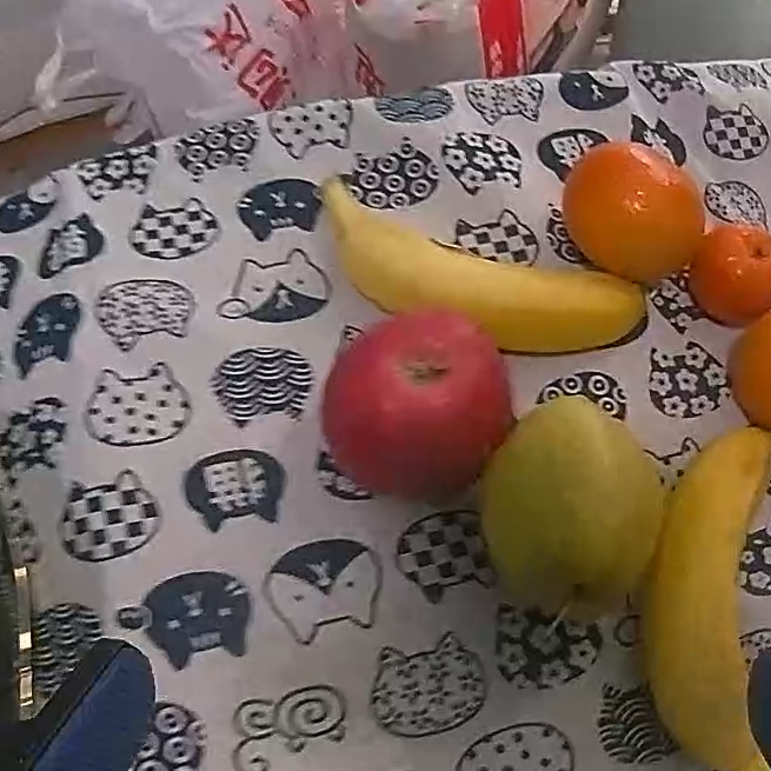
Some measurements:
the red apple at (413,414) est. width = 0.066 m
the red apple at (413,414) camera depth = 0.238 m
